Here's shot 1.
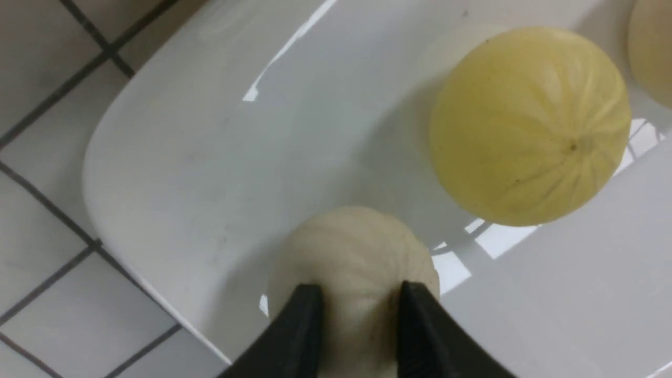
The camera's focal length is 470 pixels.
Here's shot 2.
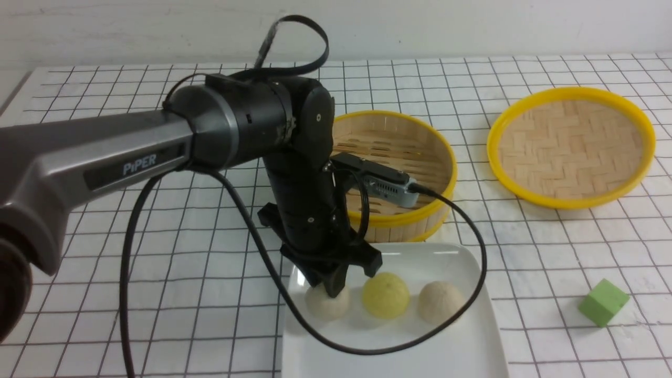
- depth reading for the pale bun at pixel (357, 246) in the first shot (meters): 0.12
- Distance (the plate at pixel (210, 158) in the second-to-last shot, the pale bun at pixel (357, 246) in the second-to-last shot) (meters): 0.05
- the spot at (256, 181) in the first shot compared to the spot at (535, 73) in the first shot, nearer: spot at (535, 73) in the first shot
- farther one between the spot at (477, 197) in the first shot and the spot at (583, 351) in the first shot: spot at (583, 351) in the first shot
